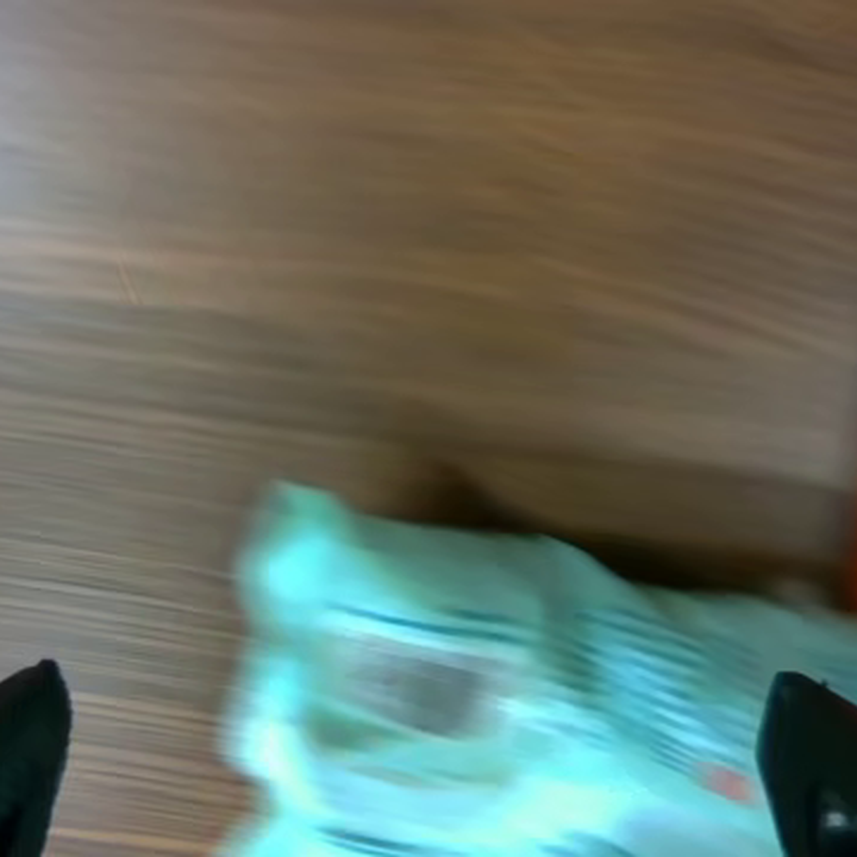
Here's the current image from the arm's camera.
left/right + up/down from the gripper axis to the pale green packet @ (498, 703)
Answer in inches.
The in-plane displacement from the gripper axis to the pale green packet @ (498, 703) amounts to 0.6 in right and 1.4 in down.
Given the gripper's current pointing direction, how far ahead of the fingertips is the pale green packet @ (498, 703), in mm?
The axial distance from the jaws to the pale green packet @ (498, 703) is 36 mm.
